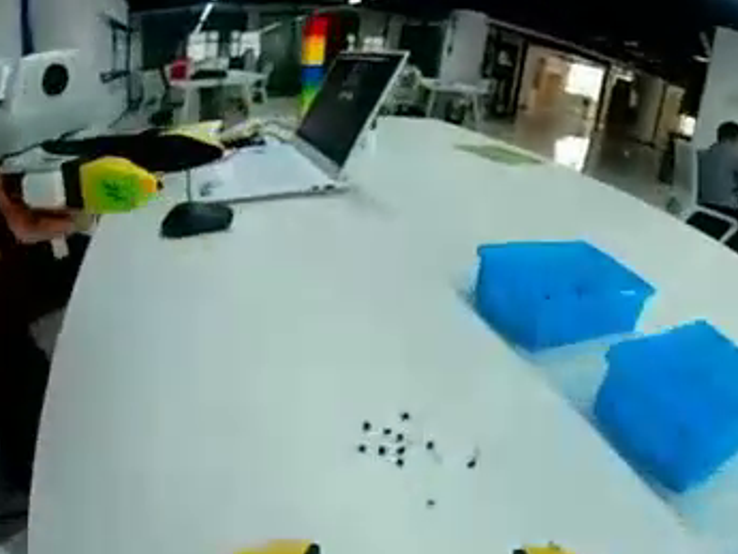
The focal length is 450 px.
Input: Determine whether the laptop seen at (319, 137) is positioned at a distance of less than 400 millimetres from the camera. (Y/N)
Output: N.
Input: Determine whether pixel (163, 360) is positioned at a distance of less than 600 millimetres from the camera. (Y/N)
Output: Y.
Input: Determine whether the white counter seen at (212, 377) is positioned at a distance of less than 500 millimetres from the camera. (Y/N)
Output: Y.
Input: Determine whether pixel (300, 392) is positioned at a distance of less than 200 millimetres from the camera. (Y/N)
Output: N.
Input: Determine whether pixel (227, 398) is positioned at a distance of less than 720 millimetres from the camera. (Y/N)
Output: Y.
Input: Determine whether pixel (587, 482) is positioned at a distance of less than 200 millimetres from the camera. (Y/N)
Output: N.
